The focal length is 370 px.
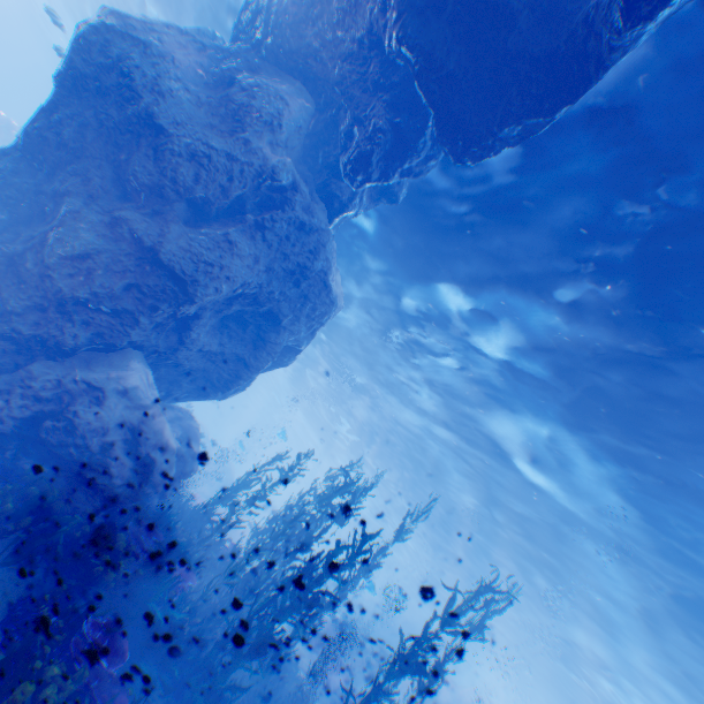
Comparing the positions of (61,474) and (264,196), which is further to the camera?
(264,196)

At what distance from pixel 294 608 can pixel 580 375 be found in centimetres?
988

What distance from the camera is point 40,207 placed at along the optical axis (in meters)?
9.01

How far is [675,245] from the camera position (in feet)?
24.0

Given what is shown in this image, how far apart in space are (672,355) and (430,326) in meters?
8.05

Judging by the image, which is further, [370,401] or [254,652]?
[370,401]

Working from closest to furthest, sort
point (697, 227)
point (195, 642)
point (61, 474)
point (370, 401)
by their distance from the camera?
point (697, 227) < point (61, 474) < point (195, 642) < point (370, 401)

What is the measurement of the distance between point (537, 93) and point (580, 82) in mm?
702

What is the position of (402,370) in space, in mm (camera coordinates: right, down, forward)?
(2648, 963, 19159)

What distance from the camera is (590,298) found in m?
9.27

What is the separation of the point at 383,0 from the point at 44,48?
7429cm

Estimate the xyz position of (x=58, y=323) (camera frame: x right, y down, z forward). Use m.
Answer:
(-6.64, -0.65, 8.40)

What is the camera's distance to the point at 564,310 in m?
10.0

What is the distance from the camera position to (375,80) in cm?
871

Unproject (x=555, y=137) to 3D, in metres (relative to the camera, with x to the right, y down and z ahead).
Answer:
(4.43, -4.65, 8.01)

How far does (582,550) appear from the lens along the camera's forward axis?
15.0 metres

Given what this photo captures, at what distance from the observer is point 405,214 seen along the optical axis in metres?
13.0

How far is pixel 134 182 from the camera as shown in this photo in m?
8.68

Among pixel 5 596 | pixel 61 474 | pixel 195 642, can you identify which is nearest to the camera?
pixel 5 596

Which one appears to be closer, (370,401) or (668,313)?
(668,313)

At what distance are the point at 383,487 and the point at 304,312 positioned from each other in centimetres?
2655

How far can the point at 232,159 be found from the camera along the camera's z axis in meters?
9.16

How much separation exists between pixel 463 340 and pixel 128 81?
1229 centimetres
